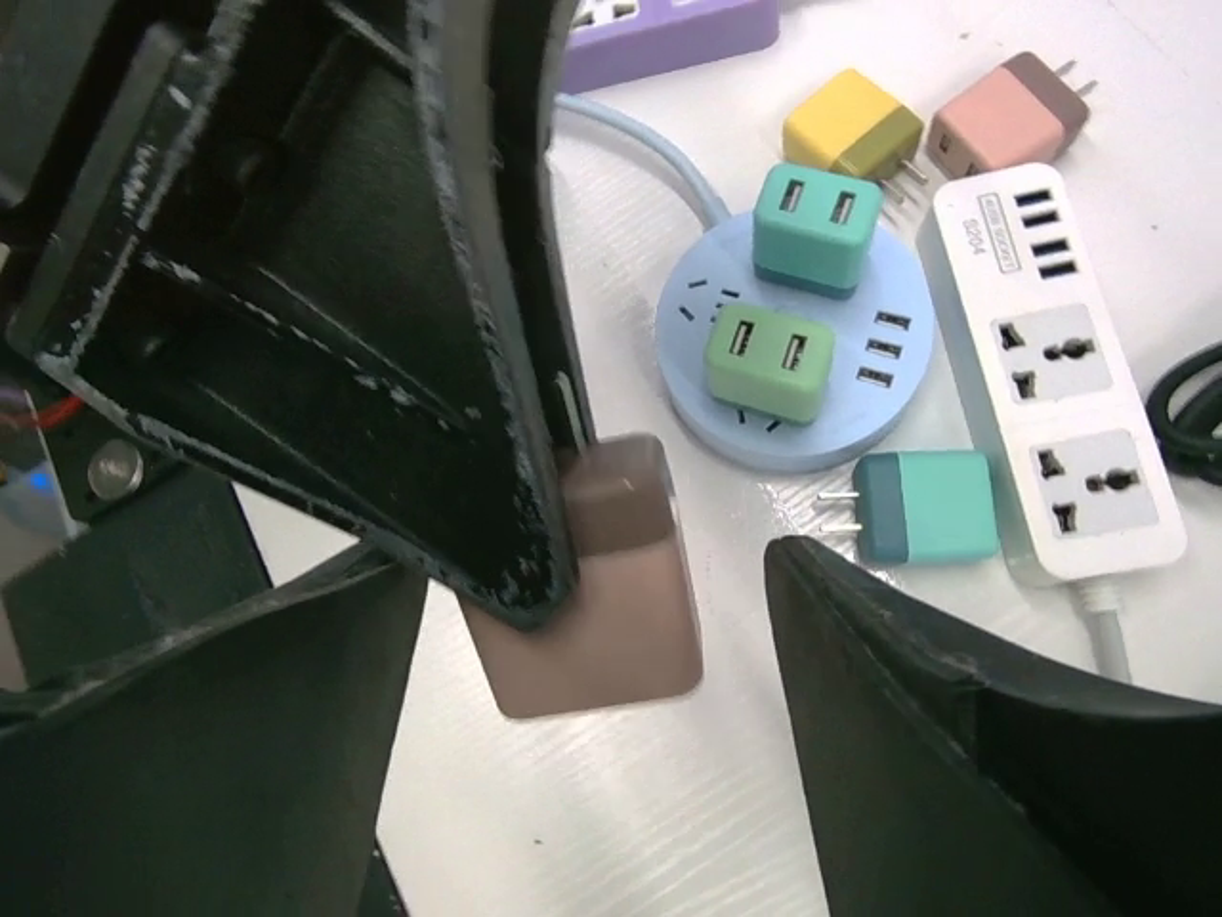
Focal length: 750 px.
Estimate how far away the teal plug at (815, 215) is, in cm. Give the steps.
Actual size ≈ 4.3 cm
Endpoints: (798, 287), (827, 172)
Size in pixels = √((827 − 798)² + (287 − 172)²) = 119 px
Depth = focal length × actual size / size in pixels = 750 × 4.3 / 119 = 27.1 cm
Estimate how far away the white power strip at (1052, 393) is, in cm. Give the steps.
Actual size ≈ 15.5 cm
Endpoints: (990, 173), (1104, 576)
Size in pixels = √((1104 − 990)² + (576 − 173)²) = 419 px
Depth = focal length × actual size / size in pixels = 750 × 15.5 / 419 = 27.7 cm
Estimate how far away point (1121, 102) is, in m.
0.31
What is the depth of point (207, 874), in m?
0.07
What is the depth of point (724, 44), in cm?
35.0
